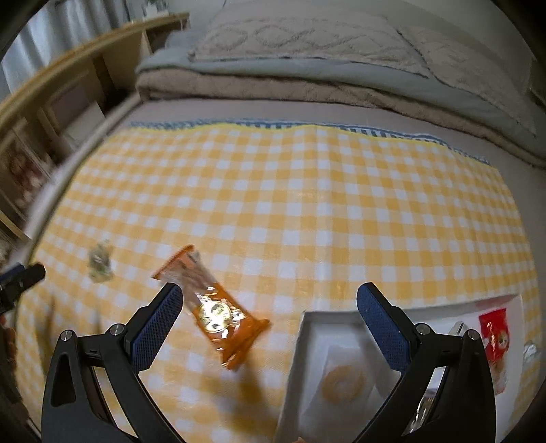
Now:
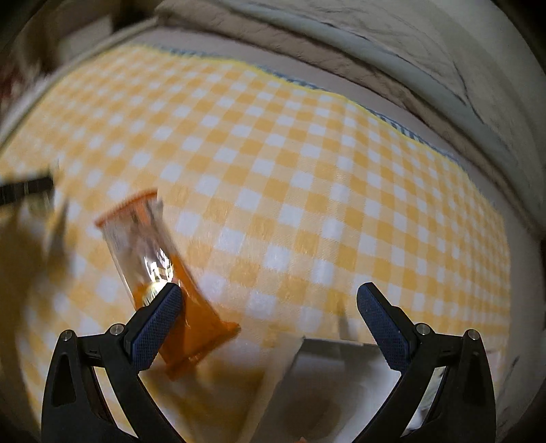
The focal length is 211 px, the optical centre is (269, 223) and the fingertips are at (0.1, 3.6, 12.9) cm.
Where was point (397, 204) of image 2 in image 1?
[376, 201]
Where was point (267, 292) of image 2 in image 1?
[285, 295]
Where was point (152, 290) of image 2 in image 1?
[205, 309]
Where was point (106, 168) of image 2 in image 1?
[148, 236]
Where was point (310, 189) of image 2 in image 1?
[301, 214]
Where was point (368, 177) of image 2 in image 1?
[345, 188]
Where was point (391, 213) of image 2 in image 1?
[373, 210]
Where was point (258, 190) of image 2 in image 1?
[263, 226]
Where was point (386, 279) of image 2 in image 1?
[379, 263]
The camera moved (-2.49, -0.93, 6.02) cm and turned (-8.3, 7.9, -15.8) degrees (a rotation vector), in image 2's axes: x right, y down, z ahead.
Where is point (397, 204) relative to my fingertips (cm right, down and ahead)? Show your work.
In image 1: (376, 201)
Lens distortion: too large to triangulate
Depth ≈ 18.6 cm
Right of the camera ≈ 13.0 cm
Down from the camera ≈ -1.9 cm
From the fingertips = (right, down, depth) - fingertips = (13.0, -1.9, 18.6) - (0.1, 3.6, 12.9) = (12.9, -5.5, 5.7) cm
Would the fingertips close on that exact spot? no
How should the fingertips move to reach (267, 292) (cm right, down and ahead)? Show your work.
In image 1: (285, 295)
Lens distortion: small
Without the rotation = (285, 295) rotated by (8.3, -7.9, 15.8) degrees = (241, 260)
Shift in y = 260 - 292 = -32 px
Pixels from centre = 260 - 223 = 37 px
Depth = (focal length * move down - pixels from centre * move ahead) / shift = (211 * (-0.93) - 37 * 6.02) / (-32) = (-196.23 - 222.74) / (-32) = -418.97 / (-32) = 13.1 cm
Right of the camera ≈ -0.1 cm
Down from the camera ≈ 4.5 cm
From the fingertips = (right, down, depth) - fingertips = (-0.1, 4.5, 13.1) - (0.1, 3.6, 12.9) = (-0.2, 0.9, 0.2) cm
Would the fingertips close on that exact spot? yes
